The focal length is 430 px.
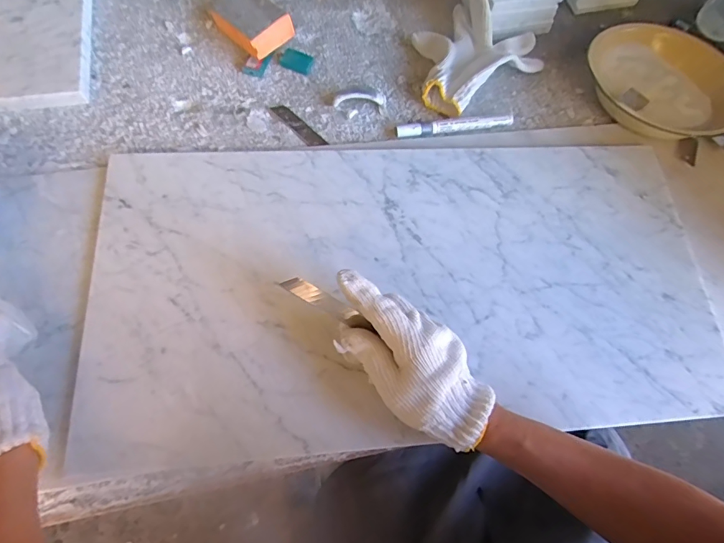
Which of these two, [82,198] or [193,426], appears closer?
[193,426]

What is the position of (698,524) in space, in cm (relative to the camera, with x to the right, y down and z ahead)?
(21.8, 16.4, 27.4)

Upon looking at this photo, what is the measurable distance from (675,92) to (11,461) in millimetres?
774

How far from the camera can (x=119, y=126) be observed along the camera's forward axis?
0.493m

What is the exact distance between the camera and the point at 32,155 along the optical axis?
47.2 cm

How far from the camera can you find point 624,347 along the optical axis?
1.354ft

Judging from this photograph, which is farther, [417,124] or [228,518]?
[228,518]

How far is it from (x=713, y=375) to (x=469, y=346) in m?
0.242

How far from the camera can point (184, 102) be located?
20.21 inches

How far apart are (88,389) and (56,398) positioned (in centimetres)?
3.4

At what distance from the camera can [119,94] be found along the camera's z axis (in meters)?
0.512

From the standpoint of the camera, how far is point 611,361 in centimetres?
40.9

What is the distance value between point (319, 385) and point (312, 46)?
1.458ft

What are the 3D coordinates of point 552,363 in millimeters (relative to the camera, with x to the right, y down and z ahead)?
(180, 87, 400)

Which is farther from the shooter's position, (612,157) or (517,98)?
(517,98)

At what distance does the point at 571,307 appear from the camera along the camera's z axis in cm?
42.4

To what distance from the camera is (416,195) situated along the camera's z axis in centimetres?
45.9

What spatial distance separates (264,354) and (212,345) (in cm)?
4.7

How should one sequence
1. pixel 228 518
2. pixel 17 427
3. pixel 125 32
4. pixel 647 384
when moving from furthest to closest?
pixel 228 518, pixel 125 32, pixel 647 384, pixel 17 427

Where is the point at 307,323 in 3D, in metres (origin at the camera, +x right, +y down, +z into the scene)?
(-0.050, 0.048, 0.390)

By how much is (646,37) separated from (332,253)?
55.4 cm

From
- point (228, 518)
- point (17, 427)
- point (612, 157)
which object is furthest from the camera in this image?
point (228, 518)

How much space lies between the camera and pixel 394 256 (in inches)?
16.94
